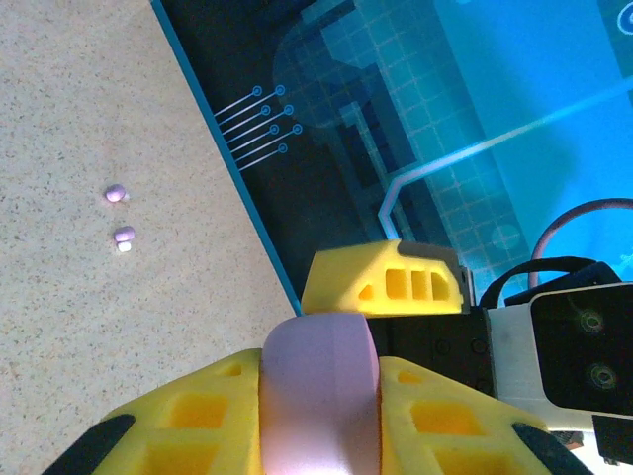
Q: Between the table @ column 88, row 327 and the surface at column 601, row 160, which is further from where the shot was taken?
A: The surface at column 601, row 160
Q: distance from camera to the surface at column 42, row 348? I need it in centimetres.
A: 29.2 cm
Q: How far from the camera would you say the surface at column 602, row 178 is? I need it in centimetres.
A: 56.6 cm
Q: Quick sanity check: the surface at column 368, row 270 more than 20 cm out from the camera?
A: No
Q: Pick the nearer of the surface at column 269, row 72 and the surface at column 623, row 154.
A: The surface at column 623, row 154
